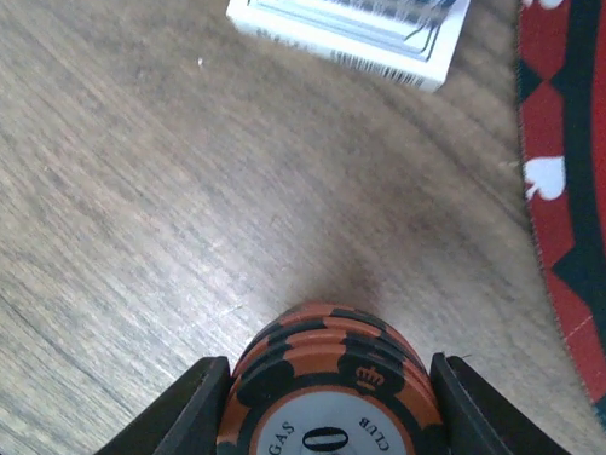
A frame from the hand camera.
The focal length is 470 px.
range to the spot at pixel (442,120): 0.15 m
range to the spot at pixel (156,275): 0.16 m
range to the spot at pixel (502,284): 0.15 m
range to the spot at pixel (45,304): 0.17 m
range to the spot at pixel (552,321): 0.15 m
